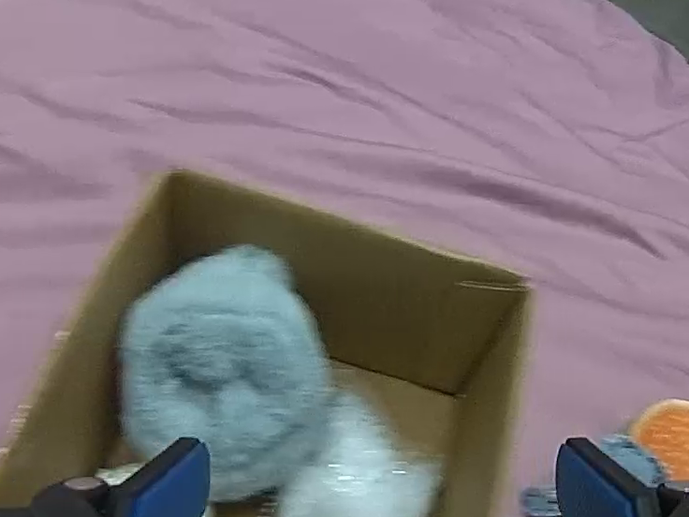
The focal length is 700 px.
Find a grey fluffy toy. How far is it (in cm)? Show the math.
Pixel: (223, 354)
Opposite edges: (182, 268), (258, 494)
Size in pixels = √((258 − 182)² + (494 − 268)²) = 238 px
Real size ≈ 8.8 cm
Depth = focal length × real size ÷ size in pixels = 700 × 8.8 ÷ 238 = 25.9 cm
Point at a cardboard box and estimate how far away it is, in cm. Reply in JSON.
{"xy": [420, 329], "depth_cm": 29.1}
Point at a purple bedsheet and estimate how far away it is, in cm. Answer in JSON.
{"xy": [316, 36], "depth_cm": 47.7}
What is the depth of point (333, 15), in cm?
49.5
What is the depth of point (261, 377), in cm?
23.7
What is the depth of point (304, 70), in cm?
45.4
